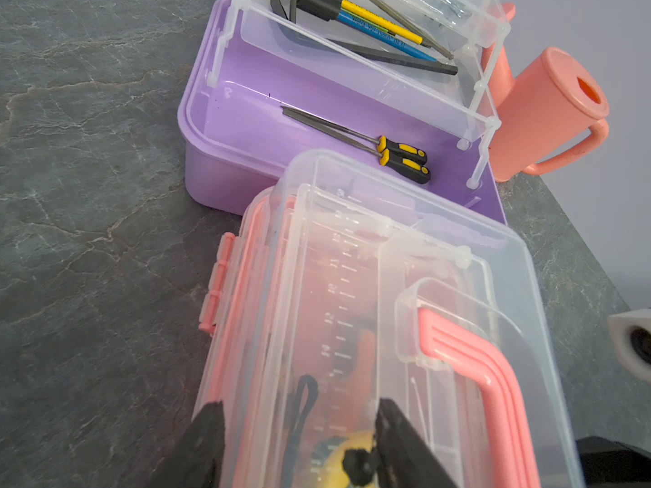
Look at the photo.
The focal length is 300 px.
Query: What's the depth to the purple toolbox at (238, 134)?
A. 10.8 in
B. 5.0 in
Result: A
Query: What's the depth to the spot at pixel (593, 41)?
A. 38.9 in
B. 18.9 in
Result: B
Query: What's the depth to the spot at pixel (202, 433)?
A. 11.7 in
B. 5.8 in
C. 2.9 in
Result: C
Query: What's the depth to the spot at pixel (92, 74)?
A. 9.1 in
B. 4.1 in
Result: A
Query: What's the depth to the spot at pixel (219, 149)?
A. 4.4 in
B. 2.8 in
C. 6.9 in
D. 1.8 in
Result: C
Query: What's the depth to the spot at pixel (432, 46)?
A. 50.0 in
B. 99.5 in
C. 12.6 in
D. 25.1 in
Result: C
